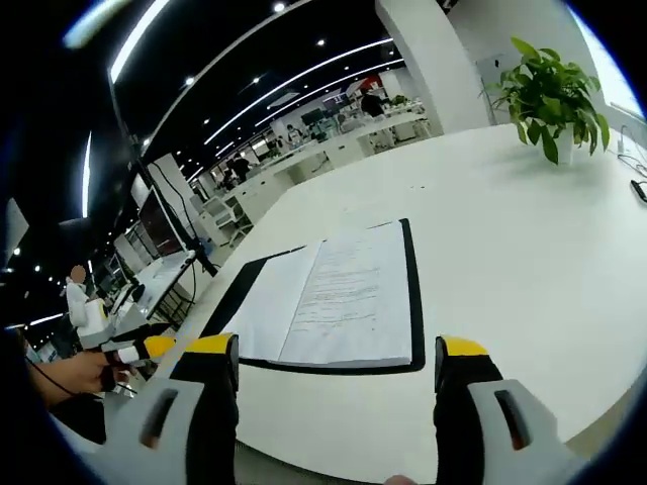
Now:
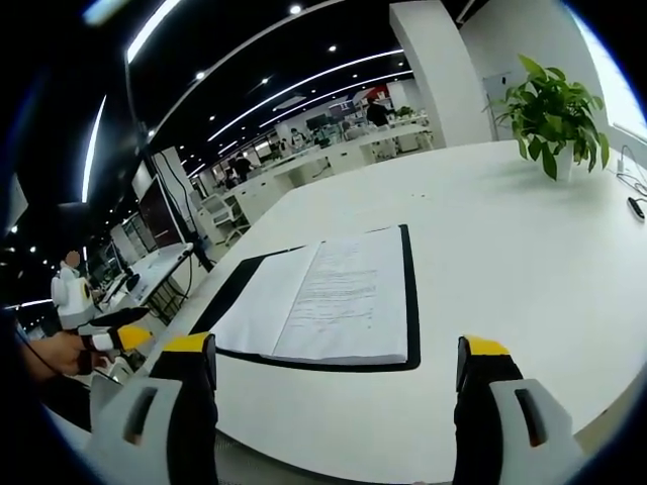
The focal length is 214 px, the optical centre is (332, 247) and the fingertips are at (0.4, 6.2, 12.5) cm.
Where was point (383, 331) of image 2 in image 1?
[387, 333]
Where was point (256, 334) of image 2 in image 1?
[262, 340]
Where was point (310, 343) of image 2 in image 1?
[315, 347]
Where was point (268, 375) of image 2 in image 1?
[275, 380]
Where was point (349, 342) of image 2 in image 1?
[353, 344]
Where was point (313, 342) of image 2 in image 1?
[318, 346]
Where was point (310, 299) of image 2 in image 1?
[314, 302]
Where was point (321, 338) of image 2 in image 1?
[326, 342]
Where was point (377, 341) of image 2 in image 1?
[381, 343]
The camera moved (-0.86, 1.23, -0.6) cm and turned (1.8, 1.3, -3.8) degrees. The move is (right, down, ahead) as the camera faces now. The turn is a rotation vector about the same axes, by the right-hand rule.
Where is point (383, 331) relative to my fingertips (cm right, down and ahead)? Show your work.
In image 1: (387, 333)
Lens distortion: small
With the camera's turn undone = (387, 333) rotated by (-1.8, -1.3, 3.8) degrees = (376, 344)
Parallax in y = 344 - 331 = 13 px
Pixels from centre = 344 - 247 = 97 px
Depth = (focal length * move down - pixels from centre * move ahead) / parallax = (214 * 1.23 - 97 * (-0.6)) / 13 = (263.22 - (-58.2)) / 13 = 321.42 / 13 = 24.7 cm
Right of the camera ≈ 6.4 cm
Down from the camera ≈ 10.6 cm
From the fingertips = (right, down, depth) - fingertips = (6.4, 10.6, 24.7) - (0.4, 6.2, 12.5) = (6.0, 4.4, 12.2) cm
Would closing now pinch that exact spot? no
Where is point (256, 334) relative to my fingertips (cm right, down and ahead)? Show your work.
In image 1: (262, 340)
Lens distortion: noticeable, but triangulation still works here
With the camera's turn undone = (262, 340) rotated by (-1.8, -1.3, 3.8) degrees = (249, 344)
Parallax in y = 344 - 334 = 10 px
Pixels from centre = 344 - 247 = 97 px
Depth = (focal length * move down - pixels from centre * move ahead) / parallax = (214 * 1.23 - 97 * (-0.6)) / 10 = (263.22 - (-58.2)) / 10 = 321.42 / 10 = 32.1 cm
Right of the camera ≈ -12.7 cm
Down from the camera ≈ 14.8 cm
From the fingertips = (right, down, depth) - fingertips = (-12.7, 14.8, 32.1) - (0.4, 6.2, 12.5) = (-13.1, 8.6, 19.6) cm
Would closing now pinch that exact spot? no
